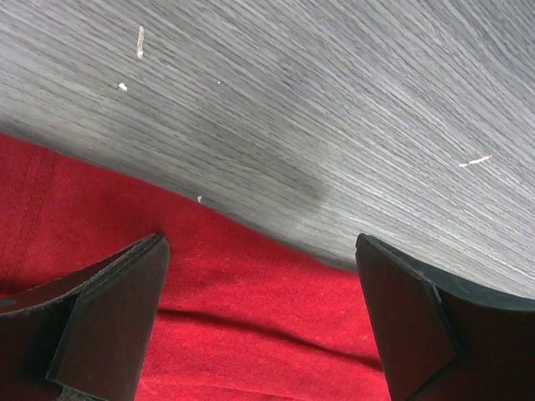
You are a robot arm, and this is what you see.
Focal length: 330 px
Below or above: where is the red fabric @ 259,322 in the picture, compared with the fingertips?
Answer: below
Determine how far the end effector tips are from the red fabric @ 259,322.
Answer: 58 millimeters
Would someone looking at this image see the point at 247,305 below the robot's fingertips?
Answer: yes
